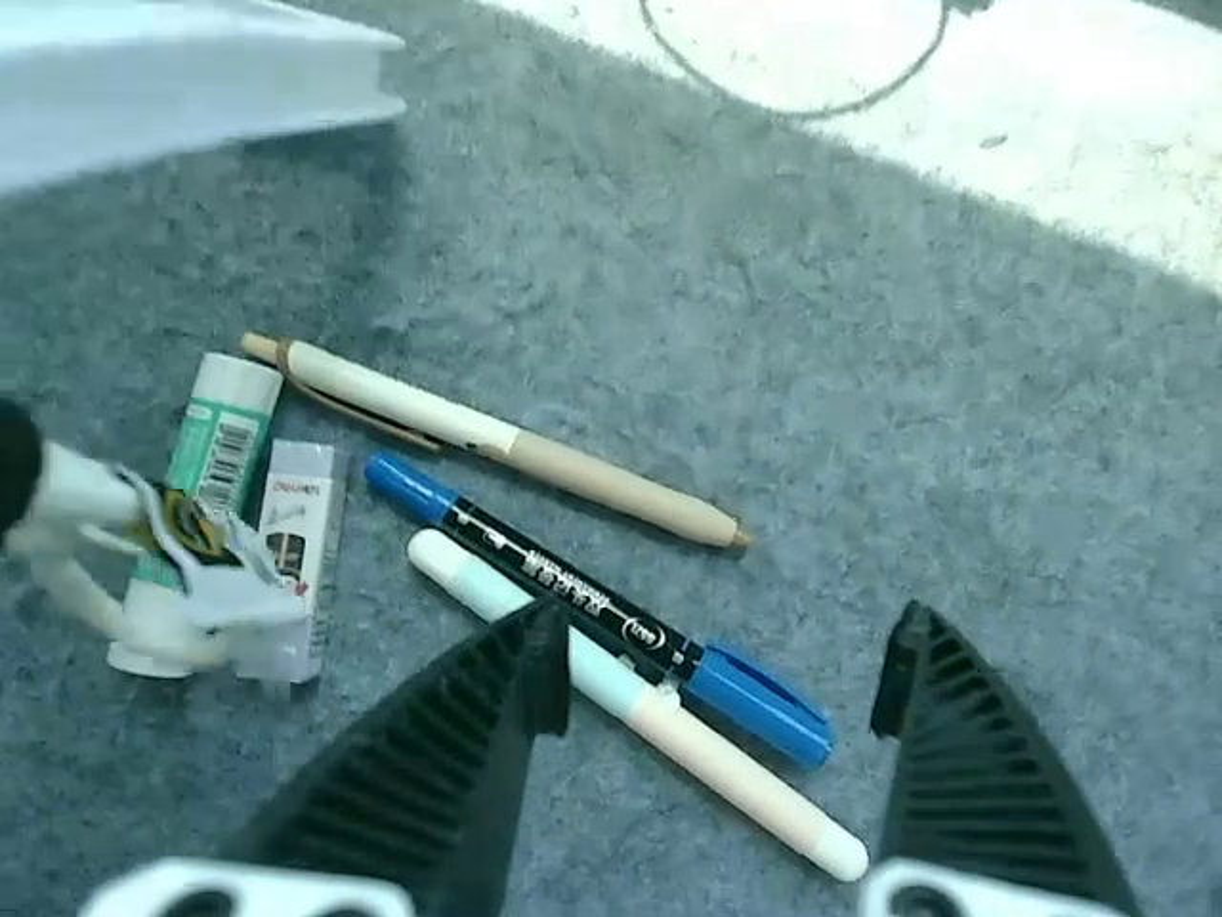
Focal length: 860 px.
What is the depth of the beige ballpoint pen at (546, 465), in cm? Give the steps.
Actual size ≈ 14.2 cm
Edge pixels: (242, 345), (746, 545)
Size in pixels = sqrt((746 - 242)^2 + (545 - 345)^2) = 542 px
Depth = focal length * actual size / size in pixels = 860 * 14.2 / 542 = 22.5 cm
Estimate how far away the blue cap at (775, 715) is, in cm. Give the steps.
Actual size ≈ 3.8 cm
Edge pixels: (699, 664), (829, 751)
Size in pixels = sqrt((829 - 699)^2 + (751 - 664)^2) = 156 px
Depth = focal length * actual size / size in pixels = 860 * 3.8 / 156 = 20.9 cm
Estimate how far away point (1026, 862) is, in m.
0.078
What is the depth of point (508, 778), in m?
0.105
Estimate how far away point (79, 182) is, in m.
0.236
